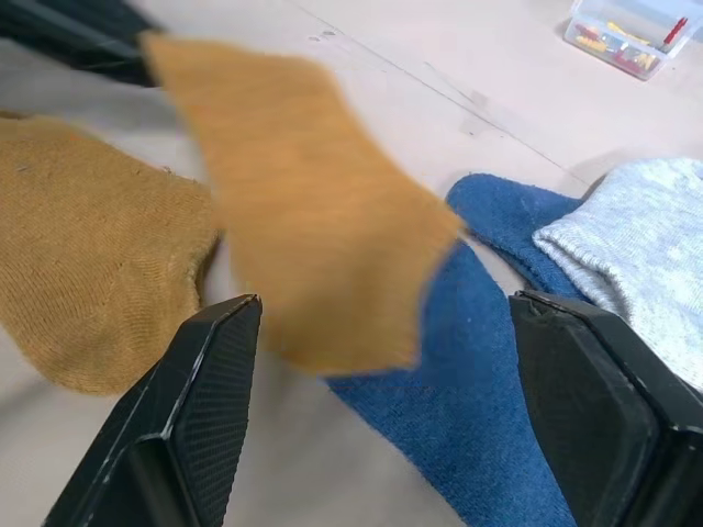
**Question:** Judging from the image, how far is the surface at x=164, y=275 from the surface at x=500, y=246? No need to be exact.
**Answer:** 14 cm

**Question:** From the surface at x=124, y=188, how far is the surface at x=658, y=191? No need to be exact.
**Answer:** 26 cm

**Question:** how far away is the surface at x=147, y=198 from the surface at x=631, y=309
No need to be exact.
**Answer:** 19 cm

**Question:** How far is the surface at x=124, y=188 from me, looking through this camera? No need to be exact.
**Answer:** 17 cm

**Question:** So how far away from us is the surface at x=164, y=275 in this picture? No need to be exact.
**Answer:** 15 cm

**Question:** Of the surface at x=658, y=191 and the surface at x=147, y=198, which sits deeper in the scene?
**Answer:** The surface at x=658, y=191

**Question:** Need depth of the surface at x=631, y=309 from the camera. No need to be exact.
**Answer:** 16 cm

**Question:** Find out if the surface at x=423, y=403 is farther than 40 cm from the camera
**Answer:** No

